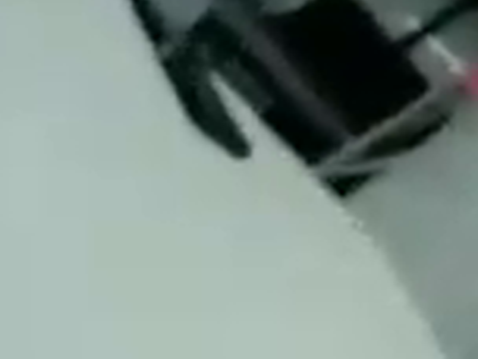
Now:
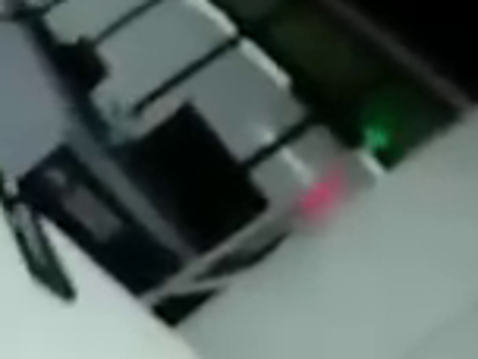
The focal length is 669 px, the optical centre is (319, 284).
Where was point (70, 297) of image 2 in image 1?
[242, 152]
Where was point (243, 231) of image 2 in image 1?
[402, 113]
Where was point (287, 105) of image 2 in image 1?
out of view
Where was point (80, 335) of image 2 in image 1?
[259, 203]
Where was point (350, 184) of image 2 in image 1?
out of view
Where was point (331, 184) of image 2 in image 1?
out of view
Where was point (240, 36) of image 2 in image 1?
out of view
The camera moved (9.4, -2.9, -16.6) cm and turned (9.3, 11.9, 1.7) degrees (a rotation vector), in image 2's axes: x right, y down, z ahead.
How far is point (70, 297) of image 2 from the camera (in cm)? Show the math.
Same point in image 1: (242, 152)
Lens distortion: too large to triangulate
Depth by eye ≈ 65.5 cm
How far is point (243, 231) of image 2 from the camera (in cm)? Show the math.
Same point in image 1: (402, 113)
Lens distortion: too large to triangulate
Depth by eye ≈ 289.6 cm
